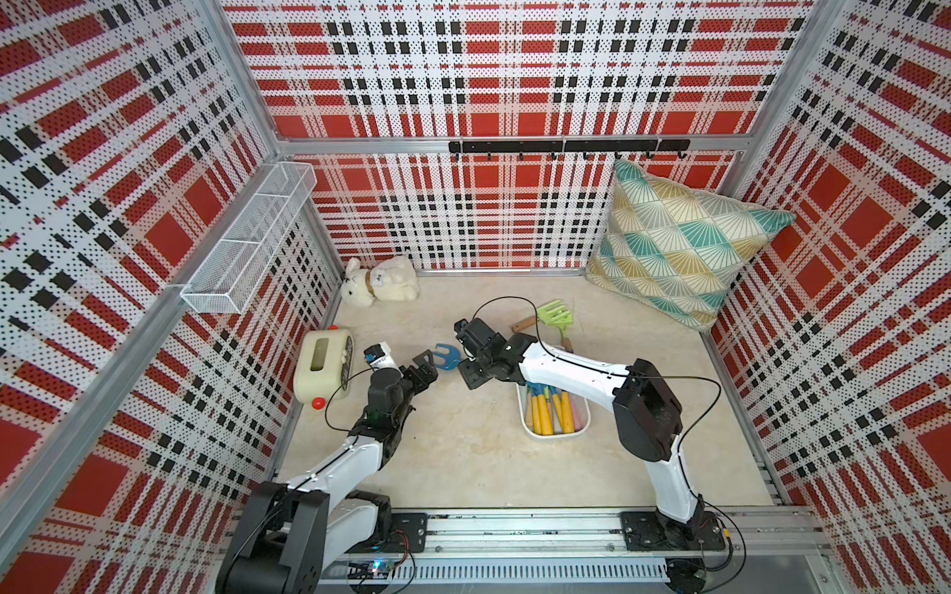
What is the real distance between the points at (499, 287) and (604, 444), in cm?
60.1
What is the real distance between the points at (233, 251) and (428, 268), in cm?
62.5
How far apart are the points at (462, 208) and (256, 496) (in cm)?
87.3
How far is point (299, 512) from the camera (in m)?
0.421
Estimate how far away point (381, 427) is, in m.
0.674
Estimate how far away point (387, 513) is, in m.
0.669
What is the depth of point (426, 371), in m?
0.798
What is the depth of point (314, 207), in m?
1.075
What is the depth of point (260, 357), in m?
0.869
